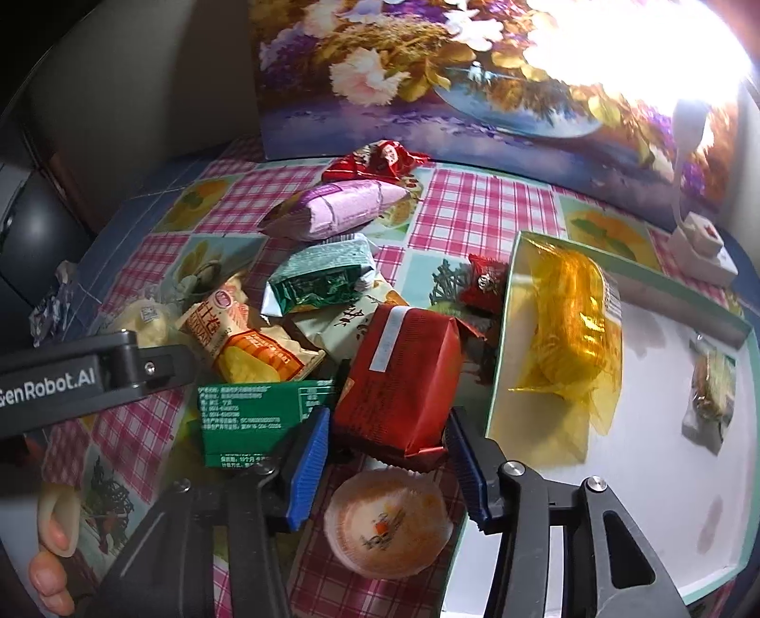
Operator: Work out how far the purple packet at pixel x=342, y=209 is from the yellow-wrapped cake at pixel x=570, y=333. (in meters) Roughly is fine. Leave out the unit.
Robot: 0.15
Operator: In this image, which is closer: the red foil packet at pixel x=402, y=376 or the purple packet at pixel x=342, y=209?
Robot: red foil packet
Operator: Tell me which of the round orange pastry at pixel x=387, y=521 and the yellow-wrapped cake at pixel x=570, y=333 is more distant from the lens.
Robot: yellow-wrapped cake
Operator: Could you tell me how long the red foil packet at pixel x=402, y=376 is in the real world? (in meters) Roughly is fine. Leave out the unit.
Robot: 0.06
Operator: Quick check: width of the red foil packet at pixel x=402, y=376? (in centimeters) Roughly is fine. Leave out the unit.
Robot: 4
